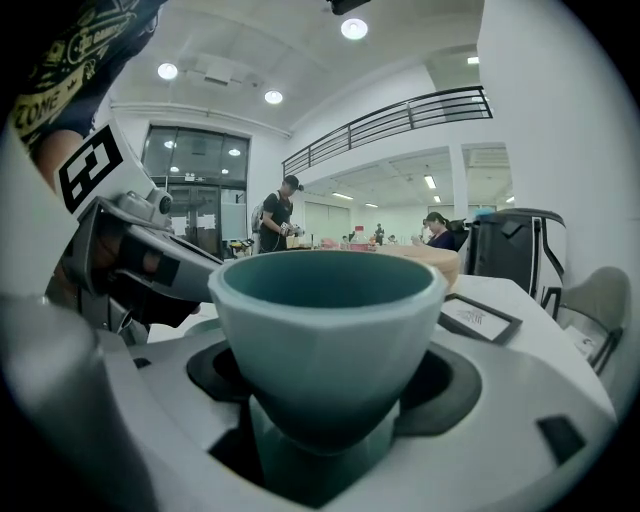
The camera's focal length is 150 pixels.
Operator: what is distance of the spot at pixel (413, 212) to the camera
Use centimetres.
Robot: 552.6 cm, roughly.
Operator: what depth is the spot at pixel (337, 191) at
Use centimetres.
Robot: Looks like 531.1 cm.
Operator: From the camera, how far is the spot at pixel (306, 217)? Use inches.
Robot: About 246.4 in.
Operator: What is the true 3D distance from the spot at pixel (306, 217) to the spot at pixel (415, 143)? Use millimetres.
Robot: Straight line: 4795 mm.
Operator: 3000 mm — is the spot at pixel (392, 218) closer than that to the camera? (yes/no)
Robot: No.
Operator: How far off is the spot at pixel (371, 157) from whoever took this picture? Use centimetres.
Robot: About 280.0 cm.
